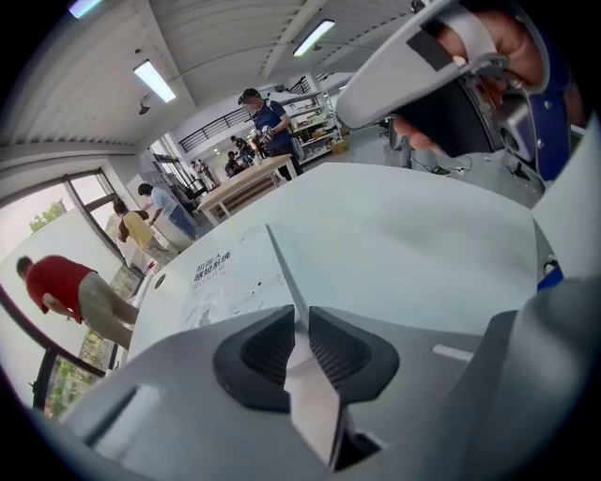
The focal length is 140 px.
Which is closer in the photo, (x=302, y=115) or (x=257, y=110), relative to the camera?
(x=257, y=110)

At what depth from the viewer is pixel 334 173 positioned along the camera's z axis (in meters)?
0.398

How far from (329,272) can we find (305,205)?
188 millimetres

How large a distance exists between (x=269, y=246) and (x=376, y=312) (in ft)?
0.549

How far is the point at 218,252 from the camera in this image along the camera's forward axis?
27.5cm

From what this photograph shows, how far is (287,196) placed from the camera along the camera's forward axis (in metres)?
0.385

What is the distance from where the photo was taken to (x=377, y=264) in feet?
0.475

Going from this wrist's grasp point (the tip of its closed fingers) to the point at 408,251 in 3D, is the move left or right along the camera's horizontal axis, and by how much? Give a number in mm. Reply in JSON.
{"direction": "right", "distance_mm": 117}

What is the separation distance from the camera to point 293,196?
0.372m

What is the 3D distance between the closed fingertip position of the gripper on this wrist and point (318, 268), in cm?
6.6

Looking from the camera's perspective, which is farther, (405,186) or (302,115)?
(302,115)

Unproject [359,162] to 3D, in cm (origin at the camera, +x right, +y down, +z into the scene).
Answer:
(129.6, -165.7, 273.3)

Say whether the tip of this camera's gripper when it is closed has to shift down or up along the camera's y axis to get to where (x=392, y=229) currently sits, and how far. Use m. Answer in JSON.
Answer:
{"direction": "up", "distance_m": 0.065}

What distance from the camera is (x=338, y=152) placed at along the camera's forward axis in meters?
3.706

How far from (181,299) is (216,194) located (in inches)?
47.86

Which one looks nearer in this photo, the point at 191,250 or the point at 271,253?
the point at 271,253

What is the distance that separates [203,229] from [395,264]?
3870 mm

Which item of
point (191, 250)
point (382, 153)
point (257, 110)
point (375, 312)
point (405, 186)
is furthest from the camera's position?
point (382, 153)

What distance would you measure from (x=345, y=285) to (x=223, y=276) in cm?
18.2

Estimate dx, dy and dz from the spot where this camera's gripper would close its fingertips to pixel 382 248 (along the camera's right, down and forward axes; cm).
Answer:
(9.3, -4.1, 4.7)

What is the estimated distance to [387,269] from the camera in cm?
13.5

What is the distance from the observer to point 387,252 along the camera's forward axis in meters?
0.151

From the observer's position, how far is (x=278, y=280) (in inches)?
6.31

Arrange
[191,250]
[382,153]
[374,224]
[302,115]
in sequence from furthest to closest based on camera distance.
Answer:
[302,115]
[382,153]
[191,250]
[374,224]

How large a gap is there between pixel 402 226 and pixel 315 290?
143 millimetres

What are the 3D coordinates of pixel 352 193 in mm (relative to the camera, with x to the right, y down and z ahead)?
(109, -91, 274)

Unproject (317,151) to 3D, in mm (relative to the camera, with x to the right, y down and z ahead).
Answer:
(541, -2554, 3785)
